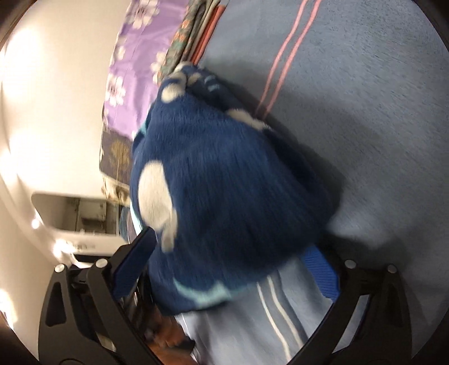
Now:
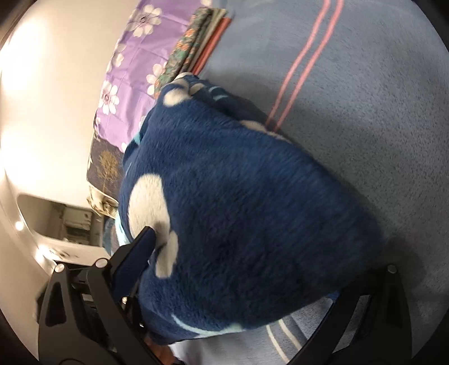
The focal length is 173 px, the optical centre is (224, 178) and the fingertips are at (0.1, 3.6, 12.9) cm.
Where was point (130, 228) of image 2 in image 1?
[140, 211]
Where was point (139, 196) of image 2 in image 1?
[146, 182]
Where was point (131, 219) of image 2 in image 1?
[141, 202]
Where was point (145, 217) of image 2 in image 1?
[152, 199]
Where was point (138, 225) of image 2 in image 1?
[147, 207]
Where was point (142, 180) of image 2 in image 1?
[148, 167]
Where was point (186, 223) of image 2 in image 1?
[181, 201]
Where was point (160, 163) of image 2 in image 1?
[162, 151]
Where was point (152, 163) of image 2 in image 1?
[155, 152]
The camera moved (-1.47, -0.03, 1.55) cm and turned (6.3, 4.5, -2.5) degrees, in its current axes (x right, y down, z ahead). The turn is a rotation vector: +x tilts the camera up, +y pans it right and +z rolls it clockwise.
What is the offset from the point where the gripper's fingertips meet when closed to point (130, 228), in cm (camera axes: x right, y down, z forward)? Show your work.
In image 1: (140, 211)
Lens distortion: too large to triangulate
Depth by eye ≈ 13.0 cm
Right of the camera ≈ -8.2 cm
Down from the camera ≈ 4.4 cm
From the fingertips = (right, down, depth) − fingertips = (-8.2, 4.4, 13.0) − (0.1, 3.6, 12.9) = (-8.3, 0.8, 0.1) cm
Between the fingers? no
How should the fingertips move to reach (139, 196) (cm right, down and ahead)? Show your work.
In image 1: (146, 182)
Lens distortion: too large to triangulate
Depth by eye ≈ 12.1 cm
Right of the camera ≈ -6.6 cm
Down from the camera ≈ 1.4 cm
From the fingertips = (right, down, depth) − fingertips = (-6.6, 1.4, 12.1) − (0.1, 3.6, 12.9) = (-6.7, -2.2, -0.8) cm
Between the fingers? no
